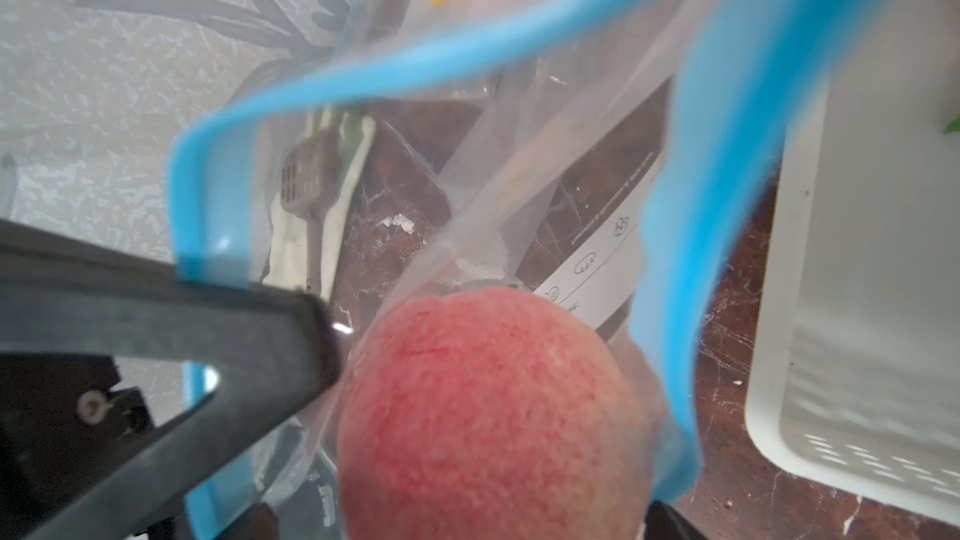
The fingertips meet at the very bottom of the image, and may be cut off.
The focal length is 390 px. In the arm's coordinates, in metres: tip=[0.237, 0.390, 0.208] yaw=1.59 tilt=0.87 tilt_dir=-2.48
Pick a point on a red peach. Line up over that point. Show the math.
Red peach: pixel (491, 463)
Spot straight below the gripper: (458, 520)
Gap right in the picture: about 0.015 m
Gap up in the picture: about 0.016 m
Picture right, in the arm's axes = (cos(yaw), sin(yaw)) = (cos(1.59), sin(1.59)) = (-0.019, 1.000)
Picture up, in the arm's axes = (-sin(yaw), cos(yaw)) = (-1.000, -0.019)
Move = gap right * picture right + gap up * picture up = 0.015 * (-0.019, 1.000) + 0.016 * (-1.000, -0.019) = (-0.016, 0.015) m
Goal = tip + move = (0.237, 0.390) + (-0.016, 0.015) = (0.221, 0.405) m
Length of the move = sqrt((-0.016)^2 + 0.015^2) = 0.022 m
Lined up to begin with (within 0.02 m)? 0.022 >= 0.02, so no
